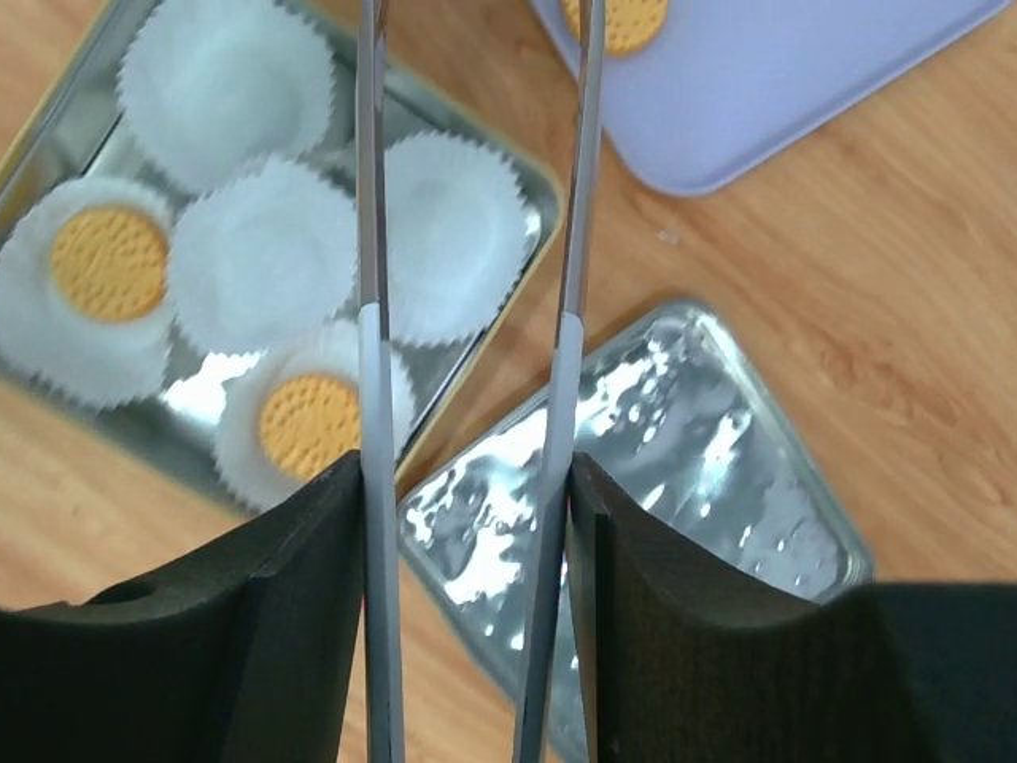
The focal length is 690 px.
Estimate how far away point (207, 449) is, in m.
0.309
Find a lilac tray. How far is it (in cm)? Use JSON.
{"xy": [752, 70], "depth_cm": 31.7}
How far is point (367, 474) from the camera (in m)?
0.133
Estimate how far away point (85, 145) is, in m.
0.280
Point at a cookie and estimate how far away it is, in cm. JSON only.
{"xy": [112, 247], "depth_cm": 28.5}
